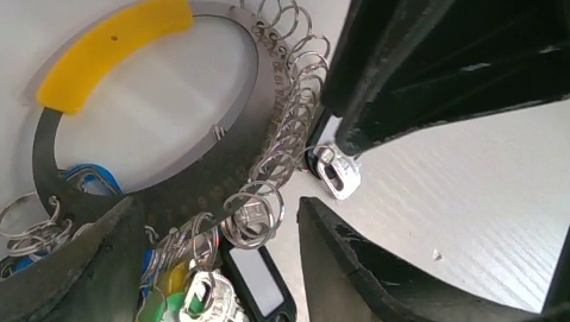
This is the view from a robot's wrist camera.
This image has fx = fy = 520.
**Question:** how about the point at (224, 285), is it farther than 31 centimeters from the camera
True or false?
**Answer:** False

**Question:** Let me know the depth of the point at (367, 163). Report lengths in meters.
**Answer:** Around 0.255 meters

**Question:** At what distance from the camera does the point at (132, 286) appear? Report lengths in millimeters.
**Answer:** Around 122 millimeters

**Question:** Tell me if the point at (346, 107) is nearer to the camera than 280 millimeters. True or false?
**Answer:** True

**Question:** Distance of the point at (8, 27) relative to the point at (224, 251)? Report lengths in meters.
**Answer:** Around 0.123 meters

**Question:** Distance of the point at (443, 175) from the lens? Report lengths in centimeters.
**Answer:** Around 27.7 centimeters

